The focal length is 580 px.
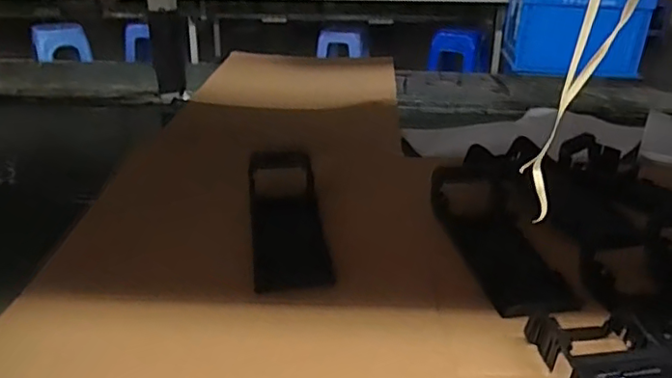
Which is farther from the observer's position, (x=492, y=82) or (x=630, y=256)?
(x=492, y=82)

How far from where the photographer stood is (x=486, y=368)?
0.45 meters

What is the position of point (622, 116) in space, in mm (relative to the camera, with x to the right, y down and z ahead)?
(547, -139, 1111)

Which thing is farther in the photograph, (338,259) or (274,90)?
(274,90)

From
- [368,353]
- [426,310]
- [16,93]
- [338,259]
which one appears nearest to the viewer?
[368,353]

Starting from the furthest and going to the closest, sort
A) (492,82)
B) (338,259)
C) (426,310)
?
1. (492,82)
2. (338,259)
3. (426,310)

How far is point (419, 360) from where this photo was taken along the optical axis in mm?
460

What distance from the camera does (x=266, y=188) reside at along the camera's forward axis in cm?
67.1

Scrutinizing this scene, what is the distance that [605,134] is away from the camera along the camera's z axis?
1036 mm

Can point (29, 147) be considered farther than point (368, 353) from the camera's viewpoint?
Yes

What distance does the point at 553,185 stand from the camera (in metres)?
0.67

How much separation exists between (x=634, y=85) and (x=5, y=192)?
49.37 inches

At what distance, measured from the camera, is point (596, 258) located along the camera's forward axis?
1.806ft

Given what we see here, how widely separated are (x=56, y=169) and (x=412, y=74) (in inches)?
31.53

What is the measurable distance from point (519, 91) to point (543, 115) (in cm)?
19.1

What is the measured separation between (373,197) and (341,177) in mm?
58

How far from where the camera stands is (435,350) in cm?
47.0

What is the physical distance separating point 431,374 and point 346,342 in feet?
0.24

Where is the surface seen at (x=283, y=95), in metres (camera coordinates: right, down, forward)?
(-0.112, -0.199, 1.242)

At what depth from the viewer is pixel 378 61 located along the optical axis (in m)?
1.33

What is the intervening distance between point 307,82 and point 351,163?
0.54 m

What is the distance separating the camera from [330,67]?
1312mm

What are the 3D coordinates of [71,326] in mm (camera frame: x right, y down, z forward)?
(-204, 106, 449)
